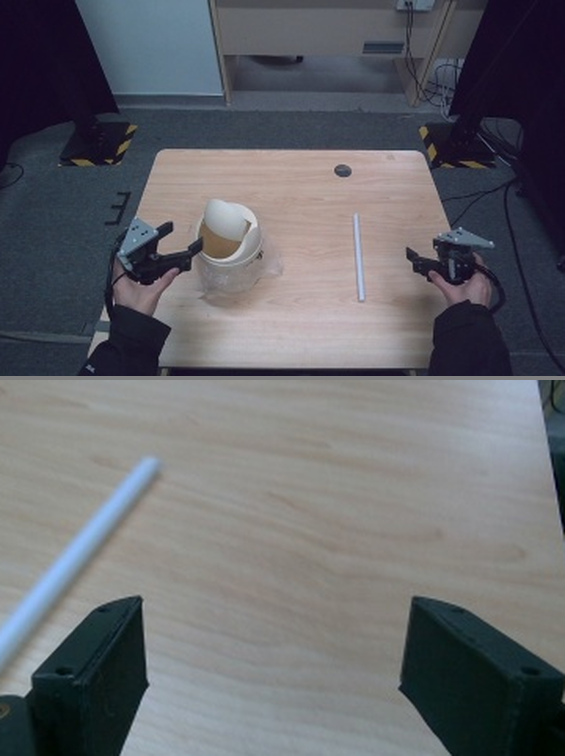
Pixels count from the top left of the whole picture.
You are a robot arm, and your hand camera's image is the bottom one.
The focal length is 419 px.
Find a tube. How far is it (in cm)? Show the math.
Pixel: (52, 588)
Edges: (6, 618), (30, 638)
Apparent span = √((30 - 6)² + (638 - 618)²) = 31 px
True span ≈ 1.5 cm
Distance from the camera = focal length · true span / apparent span = 419 · 1.5 / 31 = 20.3 cm
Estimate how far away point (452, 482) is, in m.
0.24
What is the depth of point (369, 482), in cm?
24.5
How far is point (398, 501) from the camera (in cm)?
23.5
